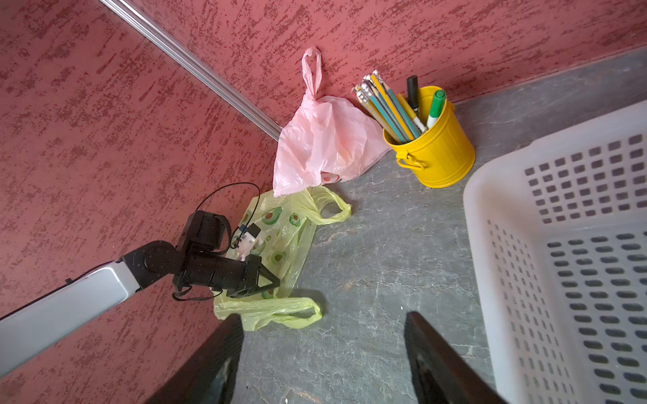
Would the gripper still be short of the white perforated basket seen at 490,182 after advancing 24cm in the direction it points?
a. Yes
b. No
b
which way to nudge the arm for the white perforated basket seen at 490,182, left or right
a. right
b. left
a
